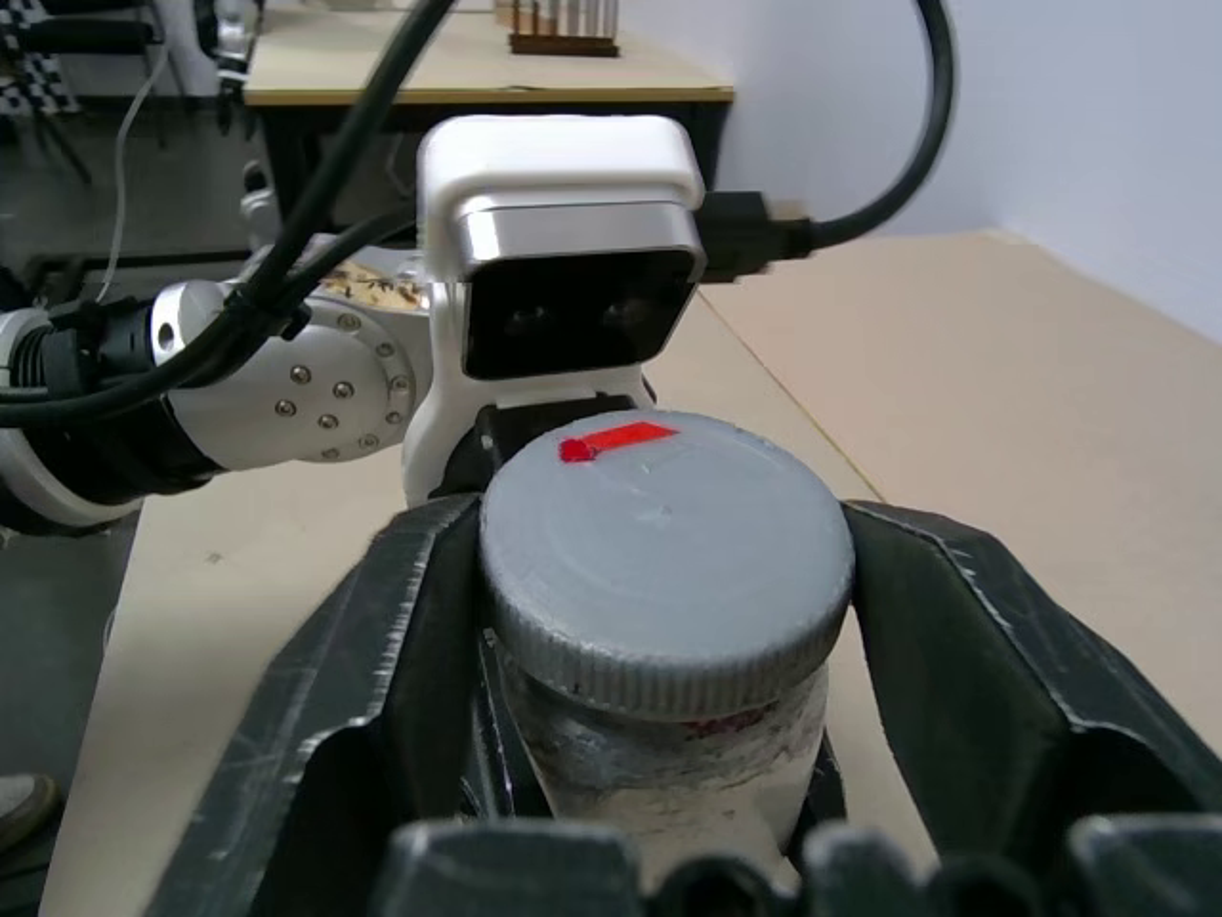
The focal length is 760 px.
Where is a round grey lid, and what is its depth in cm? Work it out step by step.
Position in the image: (673, 572)
Opposite edges: (484, 565), (852, 565)
Size in the image = 852 - 484 = 368 px
Physical size ≈ 4.4 cm
Depth = focal length * physical size / size in the image = 760 * 4.4 / 368 = 9.1 cm
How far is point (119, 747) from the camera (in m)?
0.28
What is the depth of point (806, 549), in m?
0.09
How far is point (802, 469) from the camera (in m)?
0.11
